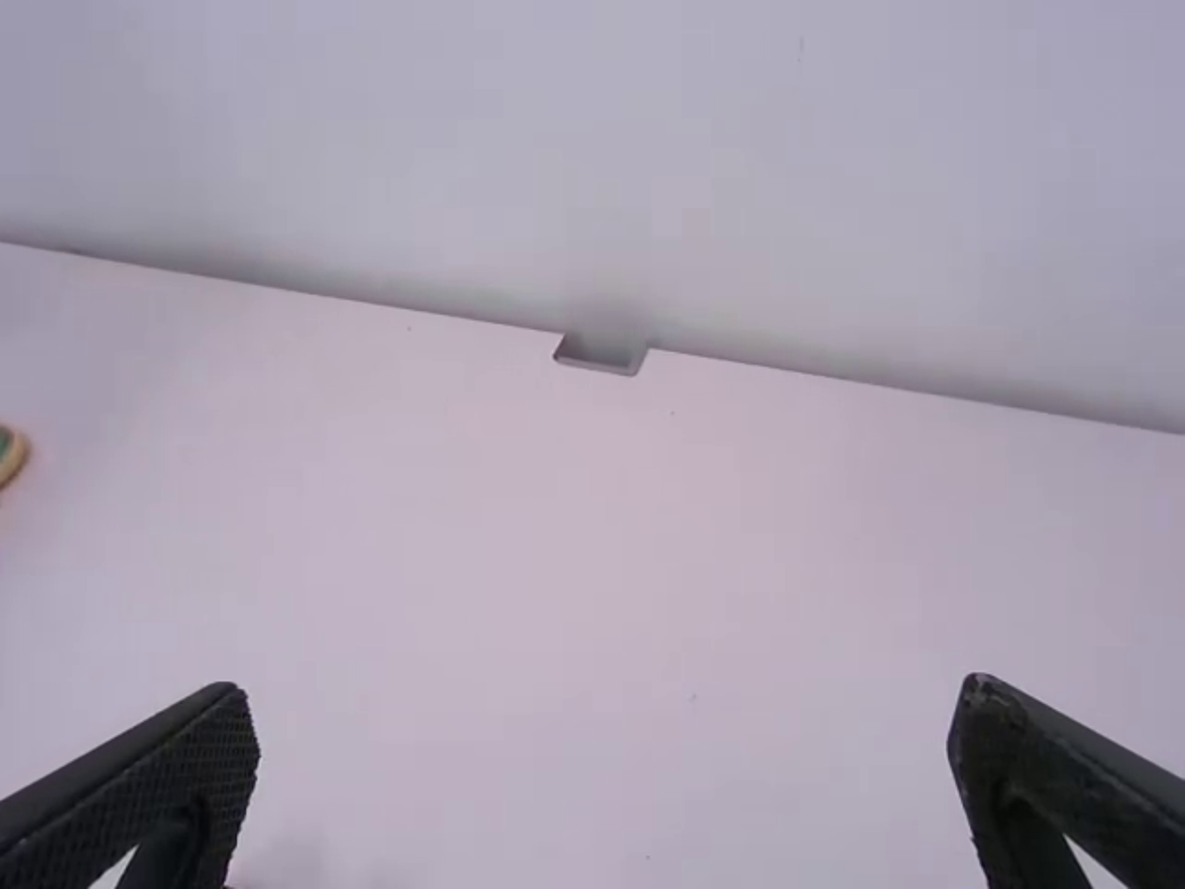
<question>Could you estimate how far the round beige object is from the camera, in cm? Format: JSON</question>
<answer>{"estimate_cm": 50.5}</answer>
